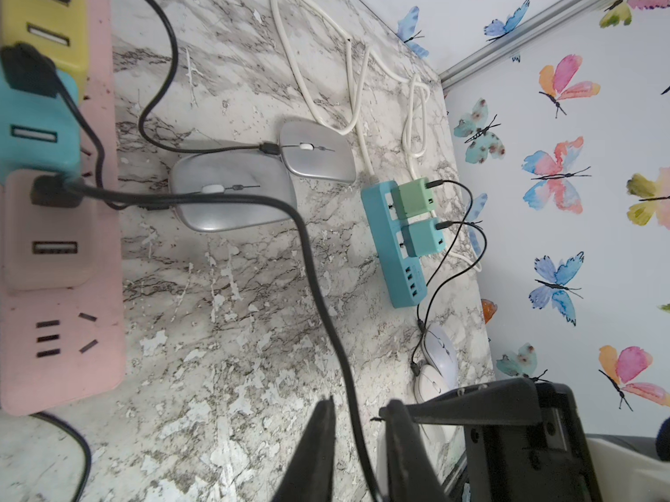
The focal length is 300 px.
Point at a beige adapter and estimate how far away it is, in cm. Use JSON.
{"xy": [49, 234], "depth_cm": 11.5}
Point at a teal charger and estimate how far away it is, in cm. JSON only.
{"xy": [31, 128], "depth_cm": 11.5}
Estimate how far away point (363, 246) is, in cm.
38.2
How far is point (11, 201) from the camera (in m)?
0.109
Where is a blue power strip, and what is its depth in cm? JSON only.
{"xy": [401, 266], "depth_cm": 38.7}
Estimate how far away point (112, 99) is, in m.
0.173
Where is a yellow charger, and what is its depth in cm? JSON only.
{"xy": [40, 22], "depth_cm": 12.2}
